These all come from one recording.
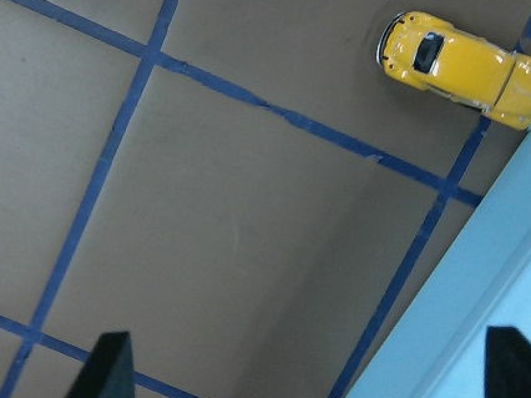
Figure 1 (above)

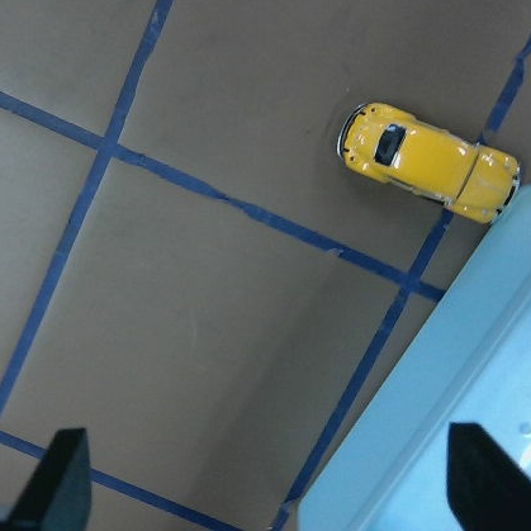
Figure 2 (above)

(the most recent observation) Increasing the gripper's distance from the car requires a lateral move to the left.
